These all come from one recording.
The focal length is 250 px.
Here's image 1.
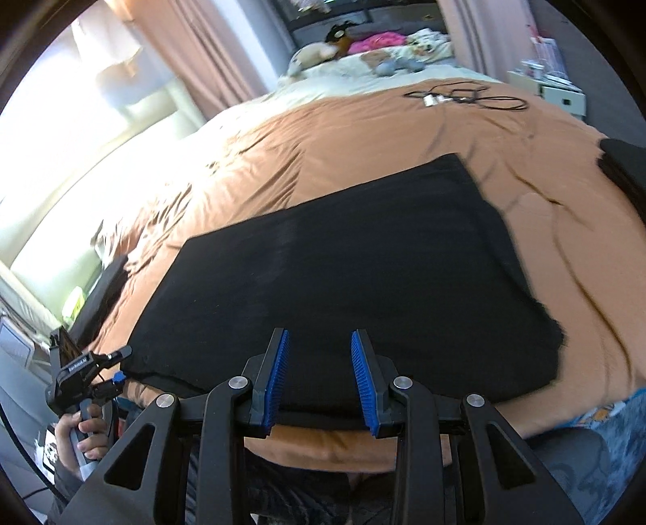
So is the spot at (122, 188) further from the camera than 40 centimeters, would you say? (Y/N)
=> Y
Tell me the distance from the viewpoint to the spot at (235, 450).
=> 5.1 centimeters
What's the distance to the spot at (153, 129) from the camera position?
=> 101.9 centimeters
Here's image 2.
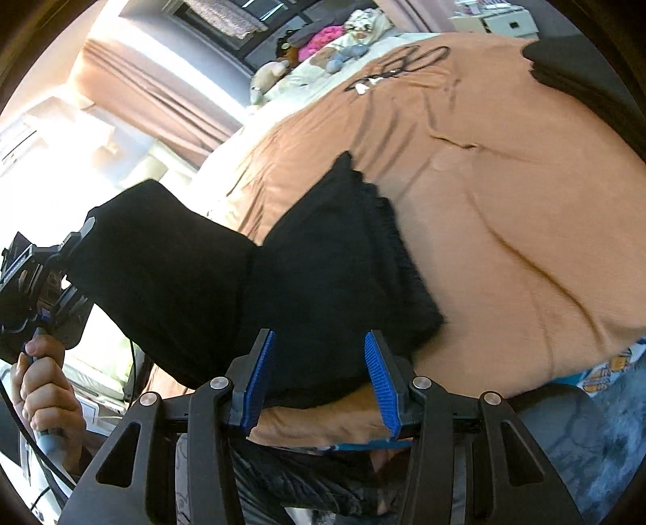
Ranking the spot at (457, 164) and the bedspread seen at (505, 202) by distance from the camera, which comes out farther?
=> the spot at (457, 164)
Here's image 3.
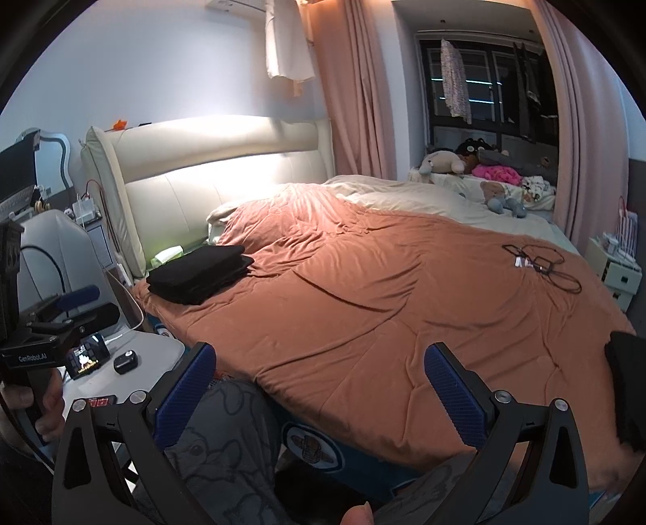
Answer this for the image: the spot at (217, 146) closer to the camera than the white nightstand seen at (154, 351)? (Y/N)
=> N
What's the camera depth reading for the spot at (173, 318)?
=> 53.4 centimeters
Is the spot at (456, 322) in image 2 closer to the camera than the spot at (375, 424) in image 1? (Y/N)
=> N
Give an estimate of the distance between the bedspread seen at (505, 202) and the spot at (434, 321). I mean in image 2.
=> 13.1 centimeters
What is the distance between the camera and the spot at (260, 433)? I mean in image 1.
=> 6.4 centimeters
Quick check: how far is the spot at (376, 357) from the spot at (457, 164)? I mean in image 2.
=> 25.0 centimeters
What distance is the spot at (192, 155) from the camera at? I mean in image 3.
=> 99.6 centimeters
